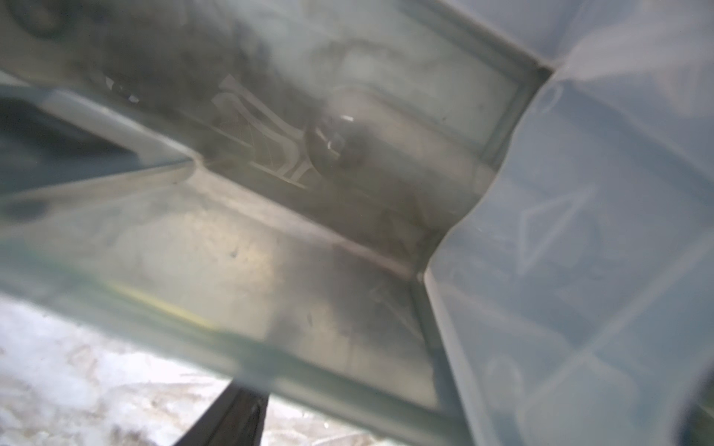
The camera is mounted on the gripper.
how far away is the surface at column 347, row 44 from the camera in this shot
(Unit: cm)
Roughly 6.6 cm from the viewpoint.

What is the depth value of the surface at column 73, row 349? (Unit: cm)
It's about 9.8 cm away.

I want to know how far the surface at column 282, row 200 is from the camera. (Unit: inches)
Close to 3.1 in.

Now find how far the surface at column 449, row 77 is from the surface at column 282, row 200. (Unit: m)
It's about 0.058 m.

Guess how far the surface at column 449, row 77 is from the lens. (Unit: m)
It's about 0.068 m away.

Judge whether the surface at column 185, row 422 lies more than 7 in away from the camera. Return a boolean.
False

